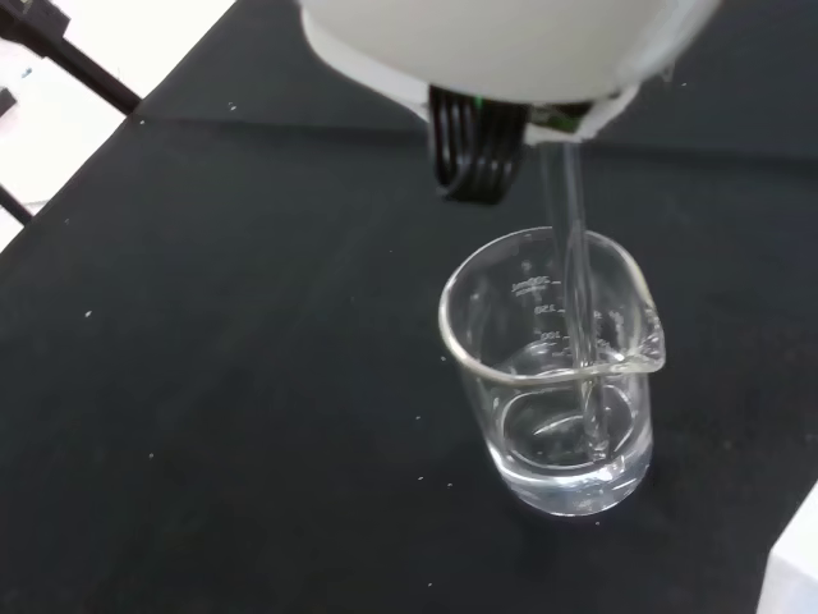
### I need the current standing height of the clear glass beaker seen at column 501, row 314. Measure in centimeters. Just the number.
9.9

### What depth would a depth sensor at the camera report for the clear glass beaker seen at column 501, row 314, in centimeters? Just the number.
29.7

